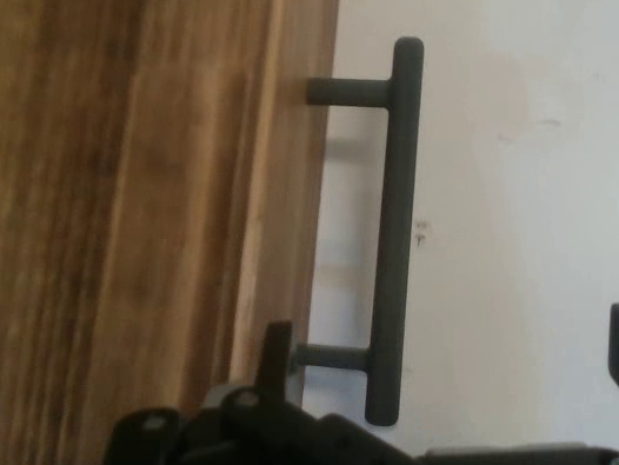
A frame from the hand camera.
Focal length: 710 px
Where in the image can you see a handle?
<392, 227>
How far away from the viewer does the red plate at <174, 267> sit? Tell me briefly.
I don't see a red plate.
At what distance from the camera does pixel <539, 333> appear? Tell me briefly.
Around 36.5 centimeters.
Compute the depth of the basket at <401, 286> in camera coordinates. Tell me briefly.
I don't see any basket in this image.
